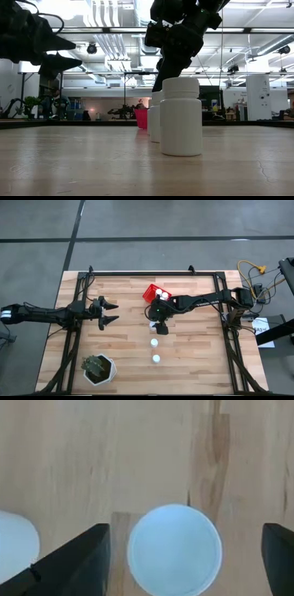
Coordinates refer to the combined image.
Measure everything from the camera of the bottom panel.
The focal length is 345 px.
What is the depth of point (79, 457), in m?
0.210
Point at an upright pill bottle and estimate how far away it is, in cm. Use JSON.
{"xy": [176, 552], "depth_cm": 12.7}
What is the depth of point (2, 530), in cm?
16.1
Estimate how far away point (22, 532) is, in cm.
18.2
